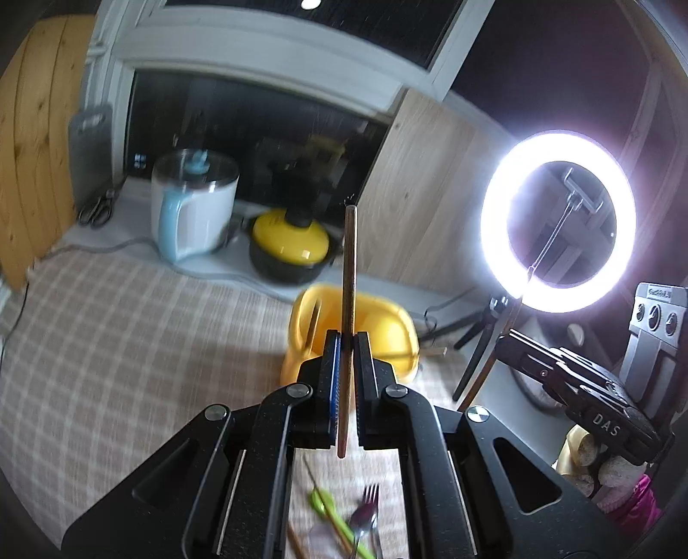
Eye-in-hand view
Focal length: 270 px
**Question:** What's the straight distance from the spot at pixel 405,94 over to the checked tablecloth at 129,344?
**Answer:** About 60.7 cm

**Question:** The spot at pixel 413,66 or the spot at pixel 274,144, farther from camera?
**Answer:** The spot at pixel 274,144

**Question:** Depth-wise, the checked tablecloth at 129,344 or the kettle at 194,211: which comes first?
**Answer:** The checked tablecloth

**Question:** depth of the yellow-lidded pot at 293,245 relative to the yellow utensil holder at 383,327, how much more
**Answer:** About 9.5 cm

**Question:** How much distance lies between the kettle at 194,211 and the yellow utensil holder at 383,327, point to point?
**Answer:** About 33.8 cm

**Question:** Find the depth of the spot at pixel 290,93.
**Answer:** About 44.7 cm

**Question:** Let me know the depth of the fork at 371,495.
**Answer:** About 24.8 cm

